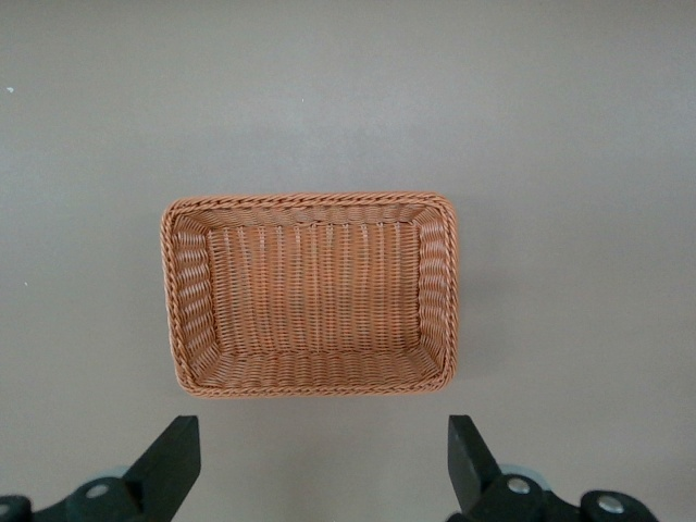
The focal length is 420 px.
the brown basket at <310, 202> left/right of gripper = left
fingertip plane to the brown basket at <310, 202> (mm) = 324
